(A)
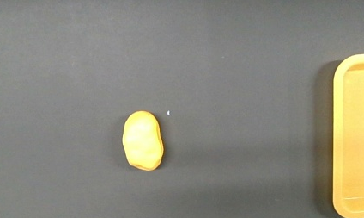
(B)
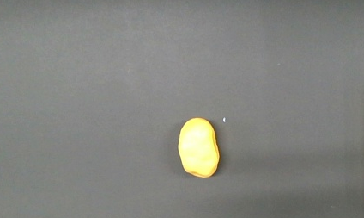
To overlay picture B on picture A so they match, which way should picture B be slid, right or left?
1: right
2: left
2
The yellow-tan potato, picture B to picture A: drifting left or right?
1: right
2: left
2
